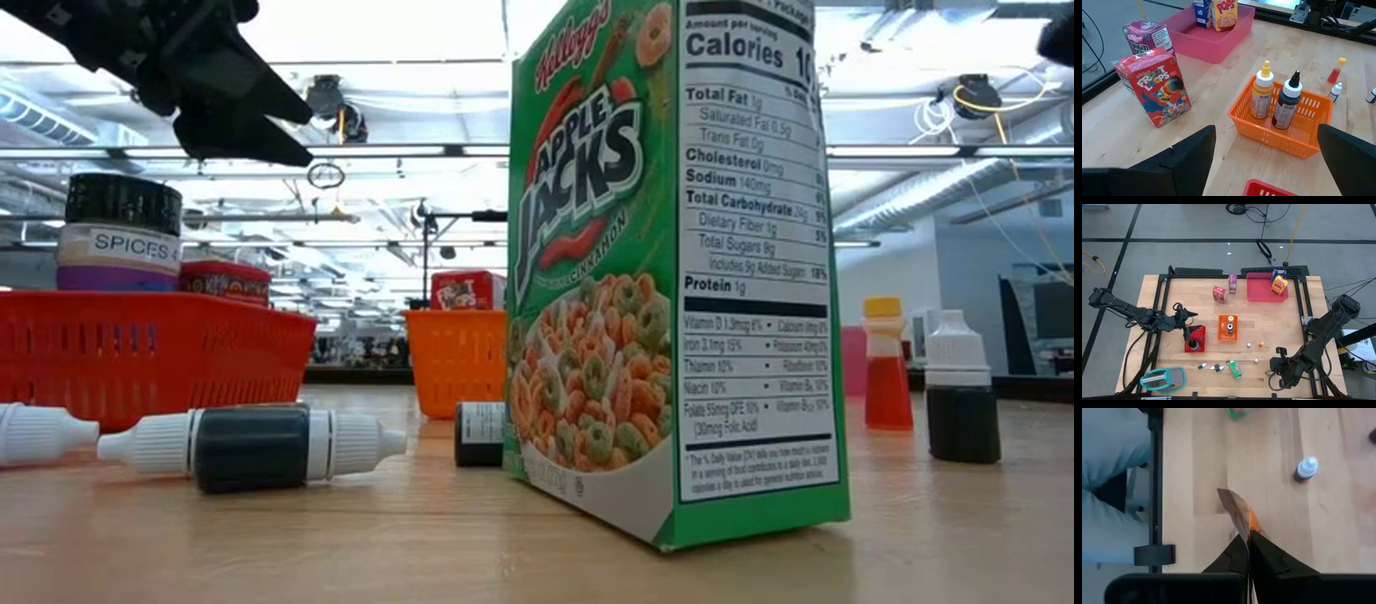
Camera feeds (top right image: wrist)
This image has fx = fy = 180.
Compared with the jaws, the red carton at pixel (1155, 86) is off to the left.
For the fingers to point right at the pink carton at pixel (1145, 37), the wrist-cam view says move up.
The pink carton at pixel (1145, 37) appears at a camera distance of 12.2 inches.
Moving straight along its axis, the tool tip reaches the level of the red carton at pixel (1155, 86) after 6.5 inches.
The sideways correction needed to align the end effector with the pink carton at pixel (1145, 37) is 7.6 inches to the left.
